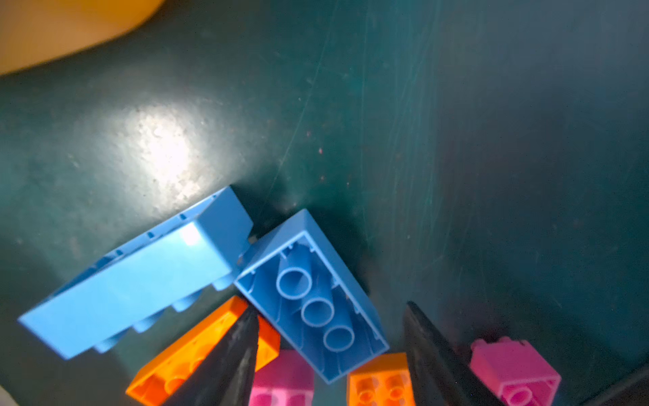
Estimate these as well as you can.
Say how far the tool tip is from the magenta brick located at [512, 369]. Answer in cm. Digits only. 10.7
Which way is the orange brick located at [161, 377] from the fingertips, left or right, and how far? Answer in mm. left by 75
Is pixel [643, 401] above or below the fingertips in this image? below
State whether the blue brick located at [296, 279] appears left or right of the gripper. left
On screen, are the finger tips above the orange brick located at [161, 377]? yes
